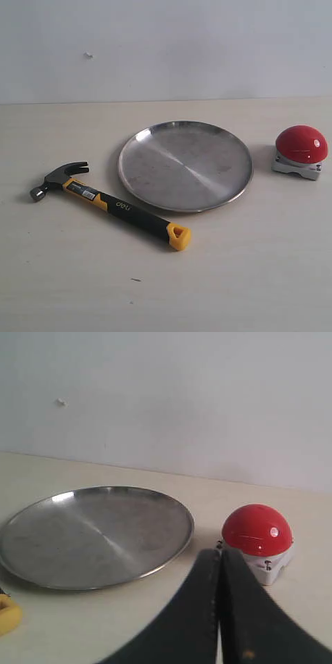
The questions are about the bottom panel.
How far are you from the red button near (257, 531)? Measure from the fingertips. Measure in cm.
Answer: 31.6 cm
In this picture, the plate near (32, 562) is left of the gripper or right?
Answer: Left
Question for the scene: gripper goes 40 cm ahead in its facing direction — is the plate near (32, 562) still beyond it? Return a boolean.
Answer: False
